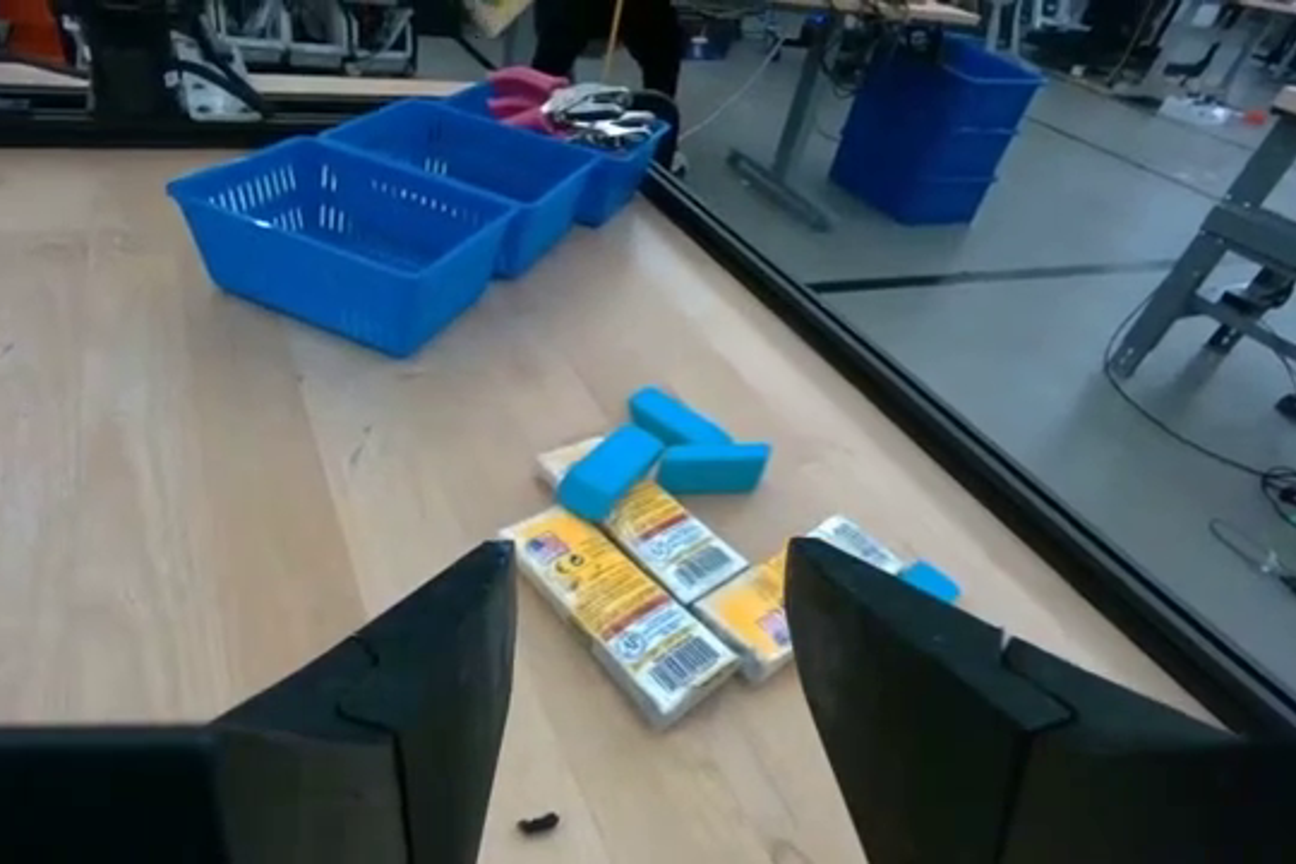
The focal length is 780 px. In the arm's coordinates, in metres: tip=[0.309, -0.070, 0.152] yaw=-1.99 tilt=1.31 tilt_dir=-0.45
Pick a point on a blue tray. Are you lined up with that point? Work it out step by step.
Blue tray: at (354, 229)
Spot straight below the gripper: below the image
Error right in the image ≈ -0.141 m
Error up in the image ≈ 0.394 m
Image right, in the arm's axes = (cos(yaw), sin(yaw)) = (cos(-1.99), sin(-1.99)) = (-0.407, -0.913)
Image up, in the arm's axes = (-sin(yaw), cos(yaw)) = (0.913, -0.407)
Move = error right × image right + error up × image up = -0.141 × (-0.407, -0.913) + 0.394 × (0.913, -0.407) = (0.417, -0.032) m
Target = tip + move = (0.309, -0.070) + (0.417, -0.032) = (0.726, -0.102) m
Length of the move = √(0.417² + (-0.032)²) = 0.418 m
Lined up (within 0.02 m)? 0.418 ≥ 0.02, so no
